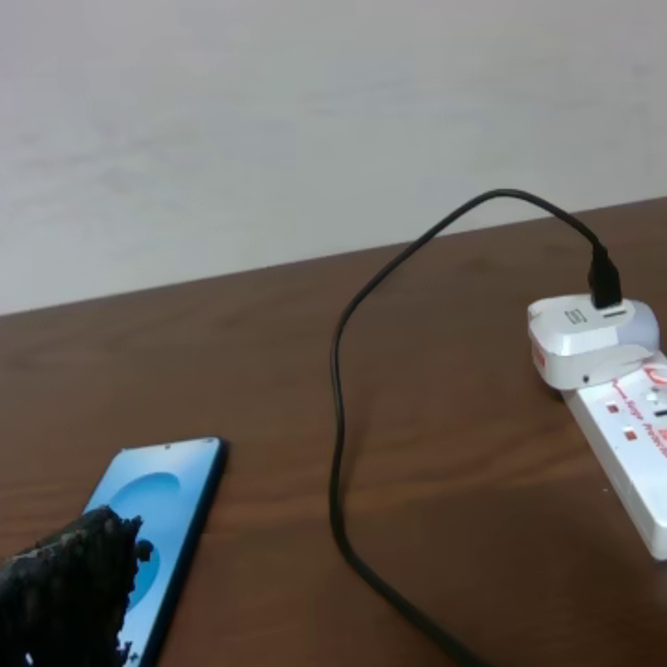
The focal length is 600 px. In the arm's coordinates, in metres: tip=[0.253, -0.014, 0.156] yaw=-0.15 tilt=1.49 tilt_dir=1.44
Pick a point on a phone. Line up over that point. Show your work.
Phone: at (158, 488)
Going straight down, the gripper lands: below the image
Offset right in the image ≈ -0.165 m
Offset up in the image ≈ 0.184 m
Image right, in the arm's axes = (cos(yaw), sin(yaw)) = (cos(-0.15), sin(-0.15)) = (0.989, -0.149)
Image up, in the arm's axes = (-sin(yaw), cos(yaw)) = (0.149, 0.989)
Move = offset right × image right + offset up × image up = -0.165 × (0.989, -0.149) + 0.184 × (0.149, 0.989) = (-0.136, 0.207) m
Target = tip + move = (0.253, -0.014) + (-0.136, 0.207) = (0.117, 0.193) m
Distance to move = √((-0.136)² + 0.207²) = 0.248 m
Lined up before the move (within 0.02 m)? 0.248 ≥ 0.02, so no
